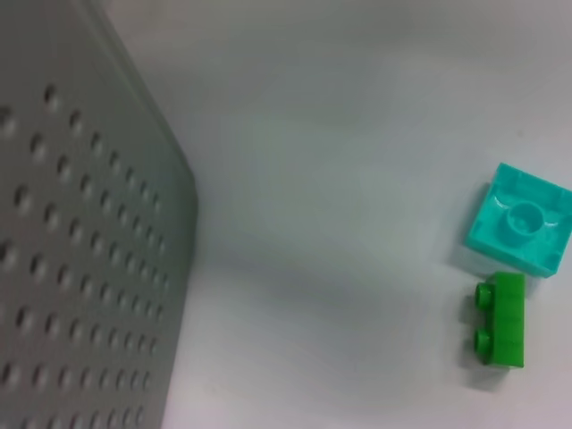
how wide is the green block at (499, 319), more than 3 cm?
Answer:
No.
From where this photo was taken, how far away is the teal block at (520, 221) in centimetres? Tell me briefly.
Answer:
Relative to the camera, the teal block at (520, 221) sits at a depth of 19.9 cm.
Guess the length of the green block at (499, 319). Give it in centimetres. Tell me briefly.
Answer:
Taking its longest dimension, the green block at (499, 319) measures about 3.2 cm.
